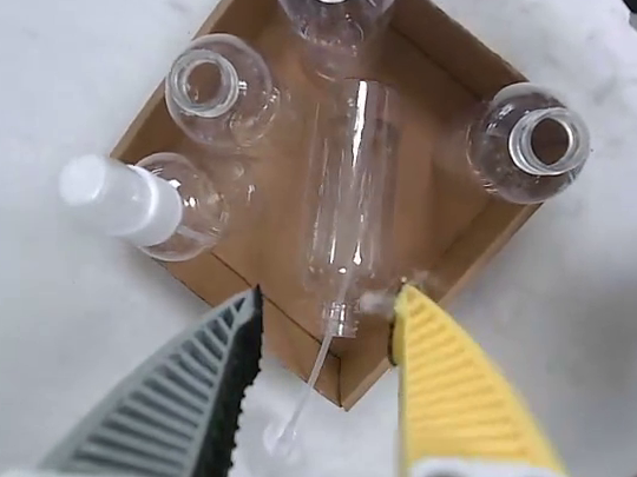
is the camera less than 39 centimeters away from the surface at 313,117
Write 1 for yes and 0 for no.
1

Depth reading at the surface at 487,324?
Around 28.6 centimeters.

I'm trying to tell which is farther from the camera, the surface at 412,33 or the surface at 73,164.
The surface at 412,33.

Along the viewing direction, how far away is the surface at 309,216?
Around 28.6 centimeters.

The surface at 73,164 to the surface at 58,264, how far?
Around 18.4 centimeters.

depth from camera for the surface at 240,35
Around 25.5 centimeters.

